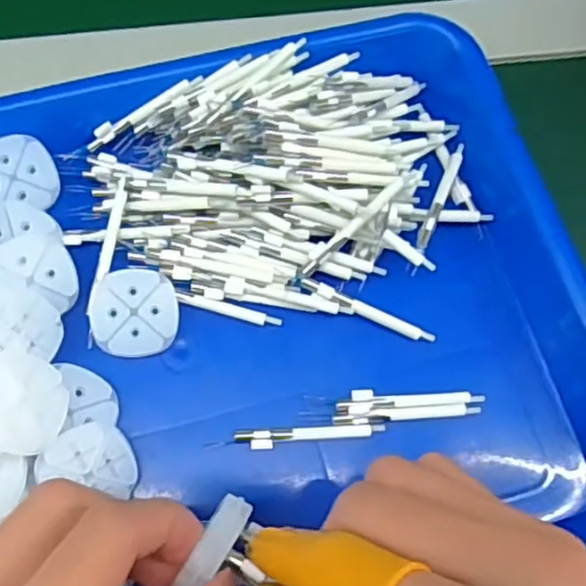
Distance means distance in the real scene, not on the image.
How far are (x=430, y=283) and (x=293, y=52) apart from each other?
0.383 feet

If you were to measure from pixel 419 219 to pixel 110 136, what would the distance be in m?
0.141

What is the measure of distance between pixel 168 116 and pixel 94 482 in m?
0.155

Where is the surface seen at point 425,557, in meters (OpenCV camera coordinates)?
(0.031, 0.064, 0.164)

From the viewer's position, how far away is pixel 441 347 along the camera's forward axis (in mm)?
288

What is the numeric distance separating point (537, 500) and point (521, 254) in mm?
102

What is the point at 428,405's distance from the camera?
278 millimetres

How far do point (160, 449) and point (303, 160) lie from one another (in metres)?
0.129

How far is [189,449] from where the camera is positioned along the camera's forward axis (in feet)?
0.850

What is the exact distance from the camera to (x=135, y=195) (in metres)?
0.279

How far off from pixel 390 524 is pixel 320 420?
0.095m

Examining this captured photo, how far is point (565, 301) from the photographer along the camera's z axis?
0.286 metres

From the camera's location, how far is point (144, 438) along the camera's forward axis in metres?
0.257

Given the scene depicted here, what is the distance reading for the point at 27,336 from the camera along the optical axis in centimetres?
24.6

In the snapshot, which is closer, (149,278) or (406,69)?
(149,278)

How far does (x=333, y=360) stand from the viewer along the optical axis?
0.920ft

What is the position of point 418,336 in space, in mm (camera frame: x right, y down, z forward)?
(52, 19, 287)

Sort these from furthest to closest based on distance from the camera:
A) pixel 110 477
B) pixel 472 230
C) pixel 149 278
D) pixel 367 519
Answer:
pixel 472 230 → pixel 149 278 → pixel 110 477 → pixel 367 519

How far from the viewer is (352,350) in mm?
282

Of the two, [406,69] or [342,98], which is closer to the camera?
[342,98]

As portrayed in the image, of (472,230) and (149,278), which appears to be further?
(472,230)

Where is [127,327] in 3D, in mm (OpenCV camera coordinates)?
(-67, 14, 262)

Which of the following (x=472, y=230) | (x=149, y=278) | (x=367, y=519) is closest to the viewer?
(x=367, y=519)
